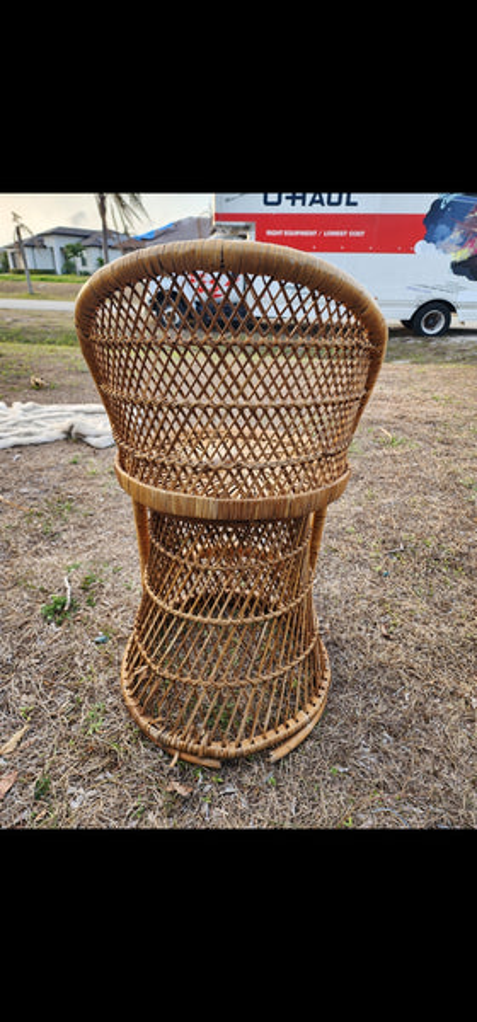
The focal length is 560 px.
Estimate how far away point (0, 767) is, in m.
1.164
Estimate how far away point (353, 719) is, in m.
1.289
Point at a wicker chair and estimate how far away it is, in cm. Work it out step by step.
Position in the image: (230, 476)
Edges: (225, 757), (230, 241)
Size in pixels = √((230 - 225)² + (757 - 241)²) = 516 px
Actual size ≈ 93.2 cm
Distance from the camera = focal length × actual size / size in pixels = 560 × 93.2 / 516 = 101.1 cm
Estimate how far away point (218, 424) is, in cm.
92.7
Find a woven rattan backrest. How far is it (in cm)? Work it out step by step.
Position in the image: (230, 370)
Edges: (77, 302), (353, 428)
Size in pixels = √((353 - 77)² + (428 - 302)²) = 303 px
Actual size ≈ 50.4 cm
Distance from the camera = focal length × actual size / size in pixels = 560 × 50.4 / 303 = 93.1 cm
